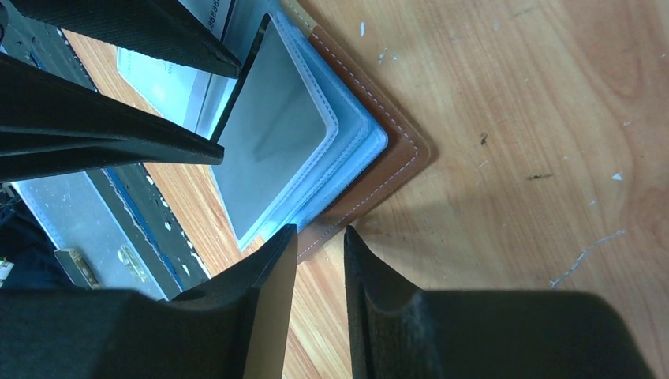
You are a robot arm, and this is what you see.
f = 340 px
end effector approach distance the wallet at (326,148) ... 0.8 cm
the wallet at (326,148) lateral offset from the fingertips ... 0.4 cm to the right
